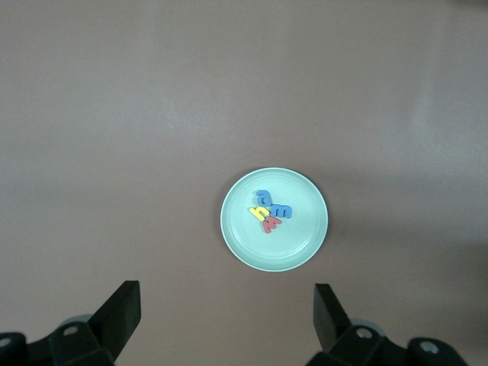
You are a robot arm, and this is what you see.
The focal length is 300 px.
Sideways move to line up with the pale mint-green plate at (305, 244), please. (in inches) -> 4.9 in right
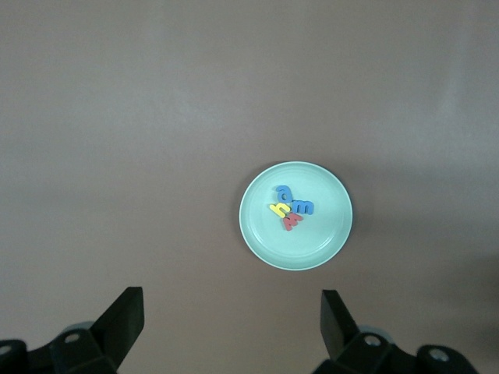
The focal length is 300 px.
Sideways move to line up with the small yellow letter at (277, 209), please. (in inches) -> 2.2 in right
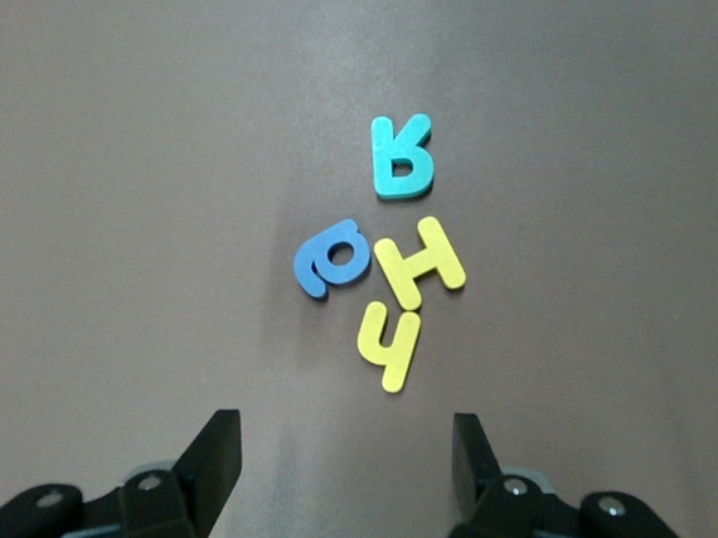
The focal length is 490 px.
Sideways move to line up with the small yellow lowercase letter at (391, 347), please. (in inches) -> 0.6 in right
